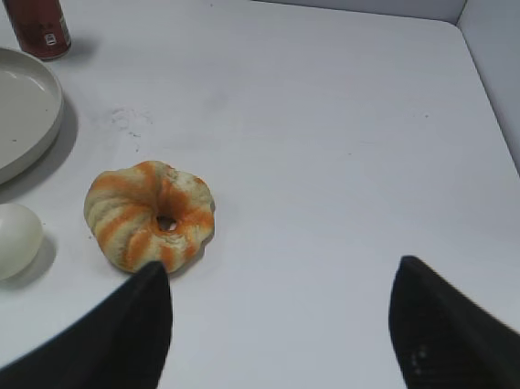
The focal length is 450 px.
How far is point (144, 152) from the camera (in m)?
0.455
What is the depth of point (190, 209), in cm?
39.3
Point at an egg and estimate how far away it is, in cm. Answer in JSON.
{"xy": [15, 241], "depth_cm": 34.1}
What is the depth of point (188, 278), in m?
0.375
